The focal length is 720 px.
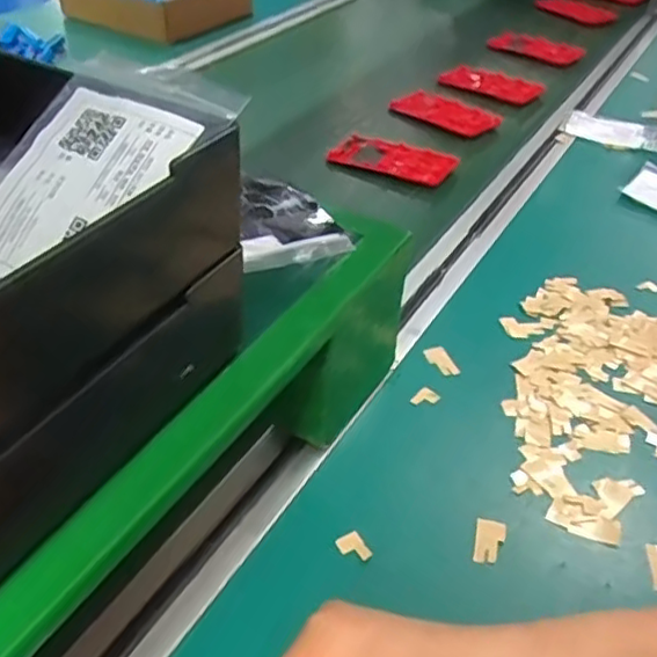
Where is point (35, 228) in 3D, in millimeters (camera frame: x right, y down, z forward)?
(-103, -35, 252)

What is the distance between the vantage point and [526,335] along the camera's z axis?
51.5 cm

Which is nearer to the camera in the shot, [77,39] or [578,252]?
[578,252]

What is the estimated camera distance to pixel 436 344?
0.496m

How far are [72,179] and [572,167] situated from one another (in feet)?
1.977

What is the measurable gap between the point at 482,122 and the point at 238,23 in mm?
450

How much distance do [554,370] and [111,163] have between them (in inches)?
13.42

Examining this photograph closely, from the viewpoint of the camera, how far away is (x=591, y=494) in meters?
0.414

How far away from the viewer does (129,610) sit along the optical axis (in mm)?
391

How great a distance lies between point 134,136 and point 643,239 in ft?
1.799

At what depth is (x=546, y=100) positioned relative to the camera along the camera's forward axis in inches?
35.64

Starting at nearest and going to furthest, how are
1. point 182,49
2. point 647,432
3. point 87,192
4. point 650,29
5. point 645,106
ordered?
point 87,192 < point 647,432 < point 645,106 < point 182,49 < point 650,29

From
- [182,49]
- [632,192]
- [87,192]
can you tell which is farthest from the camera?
[182,49]

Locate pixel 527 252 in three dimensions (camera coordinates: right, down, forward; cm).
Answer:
(20.7, -8.0, 74.4)

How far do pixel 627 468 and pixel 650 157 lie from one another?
429 millimetres

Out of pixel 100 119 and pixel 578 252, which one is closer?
pixel 100 119

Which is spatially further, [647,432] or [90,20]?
[90,20]

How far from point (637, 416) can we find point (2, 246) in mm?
381

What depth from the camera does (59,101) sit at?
0.276m

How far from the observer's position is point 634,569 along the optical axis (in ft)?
1.245

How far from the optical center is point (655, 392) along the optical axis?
47.4 centimetres

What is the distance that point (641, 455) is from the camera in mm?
435

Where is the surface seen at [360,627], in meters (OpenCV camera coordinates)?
(0.012, 0.113, 0.275)
